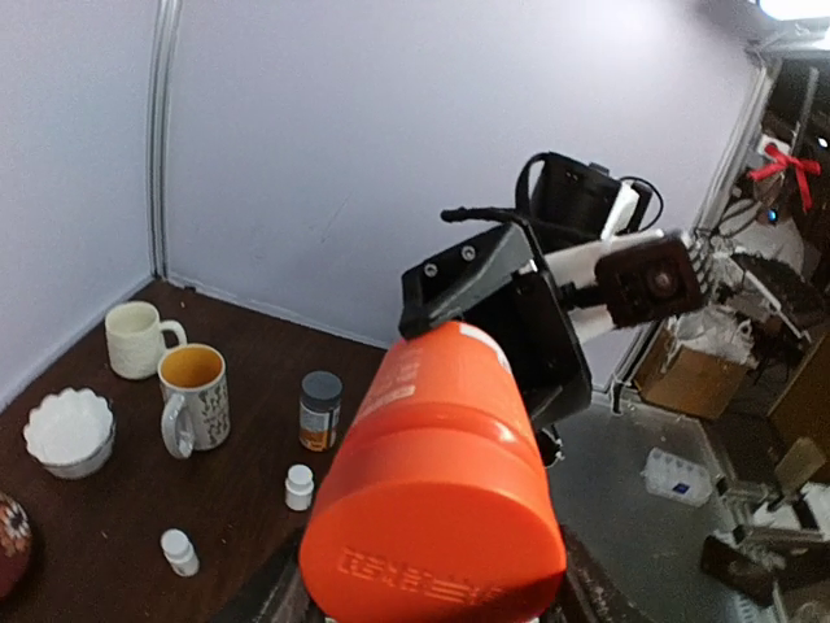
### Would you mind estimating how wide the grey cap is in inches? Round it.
2 in

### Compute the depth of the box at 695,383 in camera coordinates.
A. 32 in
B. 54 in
A. 32 in

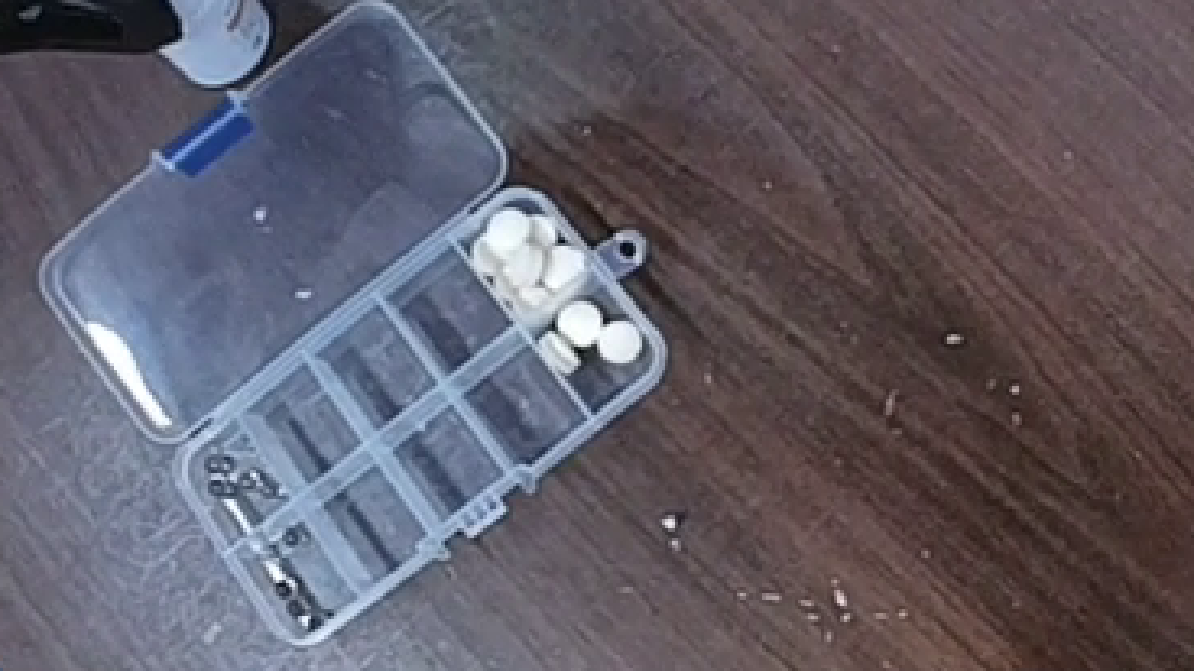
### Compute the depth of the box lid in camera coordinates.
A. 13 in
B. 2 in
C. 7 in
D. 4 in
A. 13 in

